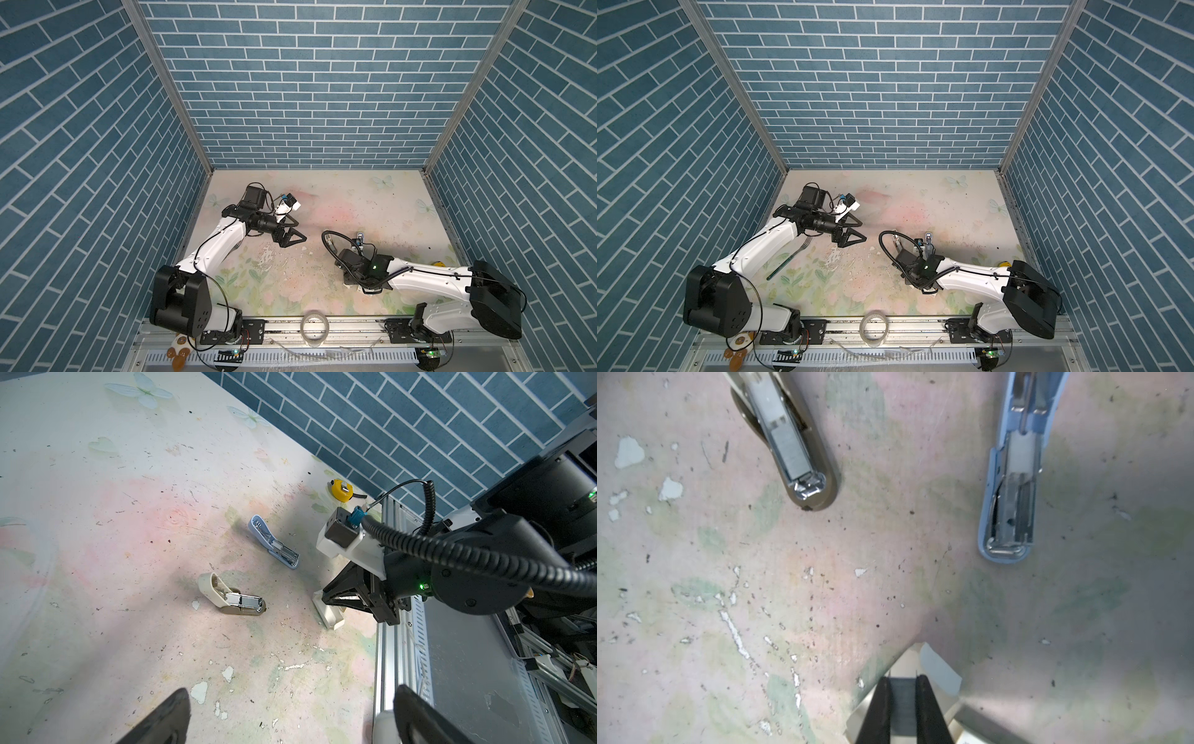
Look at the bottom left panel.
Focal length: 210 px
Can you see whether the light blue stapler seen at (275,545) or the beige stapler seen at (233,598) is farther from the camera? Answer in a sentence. Depth comparison of the light blue stapler seen at (275,545) and the beige stapler seen at (233,598): the farther is the light blue stapler.
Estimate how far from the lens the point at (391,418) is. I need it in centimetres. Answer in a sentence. In this image, the depth of the point at (391,418) is roughly 55.9 centimetres.
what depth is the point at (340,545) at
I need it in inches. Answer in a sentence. Measured from the camera, the point at (340,545) is 9.4 inches away.
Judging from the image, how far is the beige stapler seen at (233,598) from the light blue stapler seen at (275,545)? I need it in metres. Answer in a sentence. The direct distance between the beige stapler seen at (233,598) and the light blue stapler seen at (275,545) works out to 0.124 metres.
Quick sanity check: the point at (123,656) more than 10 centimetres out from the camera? yes
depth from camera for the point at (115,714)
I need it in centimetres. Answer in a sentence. Seen from the camera, the point at (115,714) lies at a depth of 20.3 centimetres.
